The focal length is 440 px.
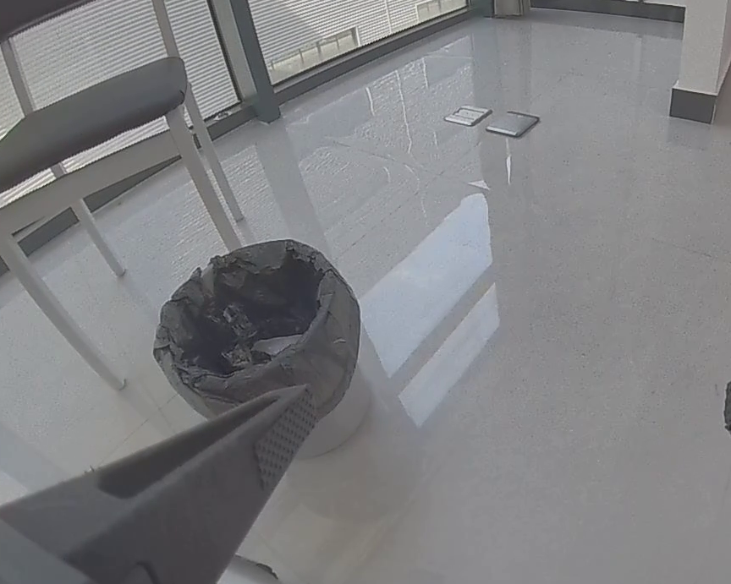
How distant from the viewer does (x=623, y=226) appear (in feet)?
2.554

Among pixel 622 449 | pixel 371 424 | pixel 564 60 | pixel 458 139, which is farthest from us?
pixel 564 60

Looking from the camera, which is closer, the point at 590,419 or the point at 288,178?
the point at 590,419

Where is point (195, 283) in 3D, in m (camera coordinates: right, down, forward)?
(-0.232, -0.005, 0.615)

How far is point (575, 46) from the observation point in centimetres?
153.6

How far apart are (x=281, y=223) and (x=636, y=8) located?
2178 mm

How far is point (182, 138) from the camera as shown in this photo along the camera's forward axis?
0.635 m

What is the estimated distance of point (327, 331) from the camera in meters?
0.507

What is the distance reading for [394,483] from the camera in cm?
60.3

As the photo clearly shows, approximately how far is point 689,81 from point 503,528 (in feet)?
3.980

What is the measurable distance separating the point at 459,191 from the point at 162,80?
668 millimetres

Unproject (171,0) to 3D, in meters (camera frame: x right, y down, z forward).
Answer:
(-0.735, -0.919, 1.295)

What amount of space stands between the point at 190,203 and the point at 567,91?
49.28 inches

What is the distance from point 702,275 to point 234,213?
108.0 cm

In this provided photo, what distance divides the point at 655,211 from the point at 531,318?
0.393m

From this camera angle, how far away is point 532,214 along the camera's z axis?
882 millimetres

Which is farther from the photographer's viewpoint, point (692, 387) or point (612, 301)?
point (612, 301)

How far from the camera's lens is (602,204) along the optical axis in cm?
83.8

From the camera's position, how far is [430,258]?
88.0cm

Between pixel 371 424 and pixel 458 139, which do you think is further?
pixel 458 139

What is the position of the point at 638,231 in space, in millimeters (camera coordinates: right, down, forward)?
(540, -101, 756)

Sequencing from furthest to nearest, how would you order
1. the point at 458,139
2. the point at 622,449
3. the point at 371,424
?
the point at 458,139 > the point at 371,424 > the point at 622,449

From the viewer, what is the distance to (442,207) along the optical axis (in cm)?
98.2
